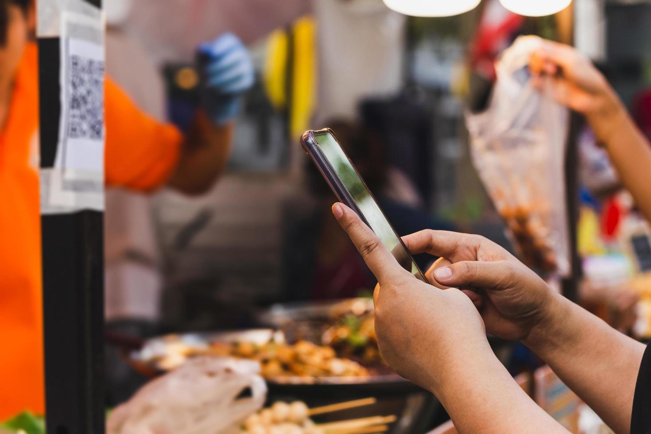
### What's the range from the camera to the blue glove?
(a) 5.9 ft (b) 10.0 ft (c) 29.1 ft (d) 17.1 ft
(a)

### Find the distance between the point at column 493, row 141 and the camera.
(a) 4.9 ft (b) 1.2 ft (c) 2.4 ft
(a)

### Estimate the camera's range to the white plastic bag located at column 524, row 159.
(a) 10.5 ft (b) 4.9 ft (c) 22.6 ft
(b)

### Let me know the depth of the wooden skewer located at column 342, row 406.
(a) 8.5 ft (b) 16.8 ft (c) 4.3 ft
(c)

